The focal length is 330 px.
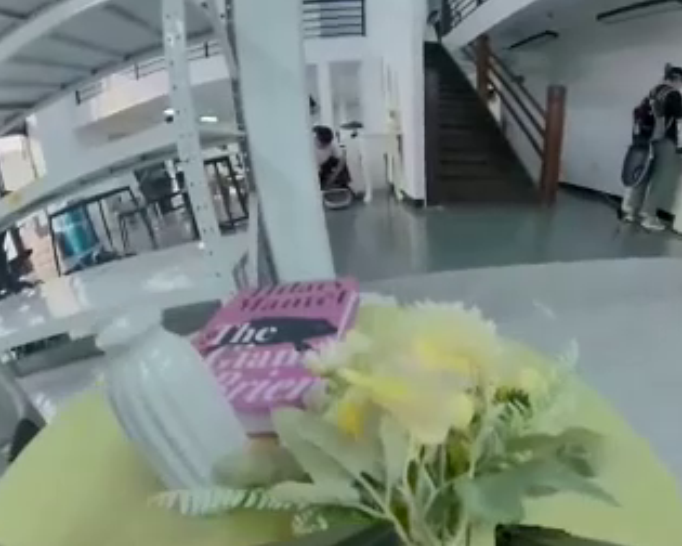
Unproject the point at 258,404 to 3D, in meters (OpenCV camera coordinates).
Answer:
(-0.072, 0.104, 0.262)

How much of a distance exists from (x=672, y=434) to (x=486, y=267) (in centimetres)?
125.4

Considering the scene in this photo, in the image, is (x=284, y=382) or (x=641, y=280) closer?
(x=284, y=382)

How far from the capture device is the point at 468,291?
5.617 ft

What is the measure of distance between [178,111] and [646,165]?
3448mm

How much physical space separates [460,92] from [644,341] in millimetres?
4447

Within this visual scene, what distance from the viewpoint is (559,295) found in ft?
5.60

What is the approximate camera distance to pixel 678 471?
57.8cm

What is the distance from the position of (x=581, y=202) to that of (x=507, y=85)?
203.1 cm

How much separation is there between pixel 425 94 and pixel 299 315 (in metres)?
3.30

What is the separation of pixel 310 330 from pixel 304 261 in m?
1.12

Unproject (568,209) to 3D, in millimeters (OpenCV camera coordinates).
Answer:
(2318, -810, 2981)

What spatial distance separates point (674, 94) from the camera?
1886mm

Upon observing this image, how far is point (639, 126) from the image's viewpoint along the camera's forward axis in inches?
87.95

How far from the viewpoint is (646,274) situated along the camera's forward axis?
1.64m

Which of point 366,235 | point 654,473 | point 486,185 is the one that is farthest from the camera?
point 486,185

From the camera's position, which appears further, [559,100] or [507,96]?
[507,96]

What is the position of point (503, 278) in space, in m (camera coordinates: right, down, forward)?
(0.892, -0.001, 1.692)

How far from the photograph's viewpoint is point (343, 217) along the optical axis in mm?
3375

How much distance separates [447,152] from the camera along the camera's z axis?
3.80 meters

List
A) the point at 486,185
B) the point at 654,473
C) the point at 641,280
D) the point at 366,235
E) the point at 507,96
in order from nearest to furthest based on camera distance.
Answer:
1. the point at 654,473
2. the point at 641,280
3. the point at 366,235
4. the point at 486,185
5. the point at 507,96

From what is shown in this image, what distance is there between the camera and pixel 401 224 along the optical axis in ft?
9.35

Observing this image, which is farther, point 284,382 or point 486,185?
point 486,185
